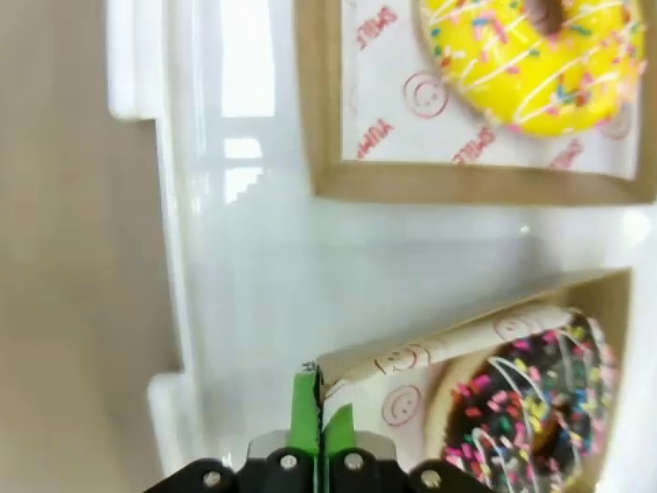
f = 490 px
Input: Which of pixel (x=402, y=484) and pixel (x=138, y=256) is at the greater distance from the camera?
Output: pixel (x=138, y=256)
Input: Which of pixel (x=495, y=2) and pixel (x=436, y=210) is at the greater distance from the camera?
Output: pixel (x=436, y=210)
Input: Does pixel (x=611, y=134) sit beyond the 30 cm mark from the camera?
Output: No
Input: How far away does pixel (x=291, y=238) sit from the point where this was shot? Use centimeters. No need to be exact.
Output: 19
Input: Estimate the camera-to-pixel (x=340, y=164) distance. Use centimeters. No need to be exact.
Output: 18
